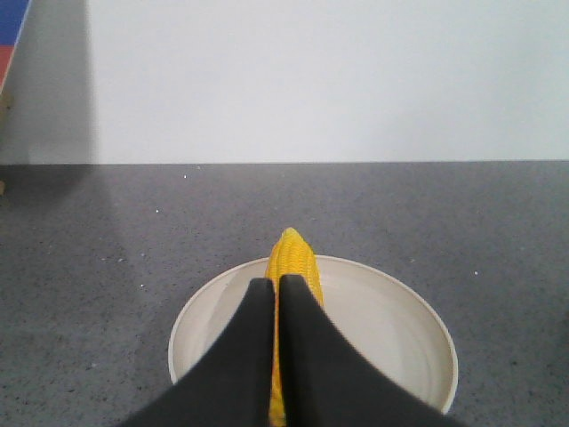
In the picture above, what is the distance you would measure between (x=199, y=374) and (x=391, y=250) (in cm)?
40.5

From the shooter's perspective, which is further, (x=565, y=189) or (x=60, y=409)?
(x=565, y=189)

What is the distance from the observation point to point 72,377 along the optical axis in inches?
12.30

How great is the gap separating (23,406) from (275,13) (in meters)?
0.504

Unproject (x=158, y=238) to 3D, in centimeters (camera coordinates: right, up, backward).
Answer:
(-12.4, -4.6, -47.6)

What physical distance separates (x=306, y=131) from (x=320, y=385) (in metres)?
0.605

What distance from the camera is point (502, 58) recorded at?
0.615m

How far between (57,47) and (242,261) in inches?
15.64

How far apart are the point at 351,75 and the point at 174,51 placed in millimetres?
246

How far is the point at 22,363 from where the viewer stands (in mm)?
323

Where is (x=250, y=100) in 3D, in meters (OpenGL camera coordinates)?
(-0.033, 0.138, -0.631)

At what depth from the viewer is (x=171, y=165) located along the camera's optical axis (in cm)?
64.7

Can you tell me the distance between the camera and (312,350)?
0.077 meters

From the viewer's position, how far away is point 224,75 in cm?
61.3

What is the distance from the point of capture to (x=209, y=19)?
22.80 inches

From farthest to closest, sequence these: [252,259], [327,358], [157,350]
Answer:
[252,259], [157,350], [327,358]

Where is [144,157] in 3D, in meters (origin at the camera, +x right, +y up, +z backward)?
(-0.195, 0.058, -0.665)

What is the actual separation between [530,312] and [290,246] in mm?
211

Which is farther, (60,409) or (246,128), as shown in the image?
(246,128)

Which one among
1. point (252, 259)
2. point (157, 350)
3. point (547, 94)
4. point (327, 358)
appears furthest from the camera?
point (547, 94)

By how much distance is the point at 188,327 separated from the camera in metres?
0.325

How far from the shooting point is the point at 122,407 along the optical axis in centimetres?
28.9
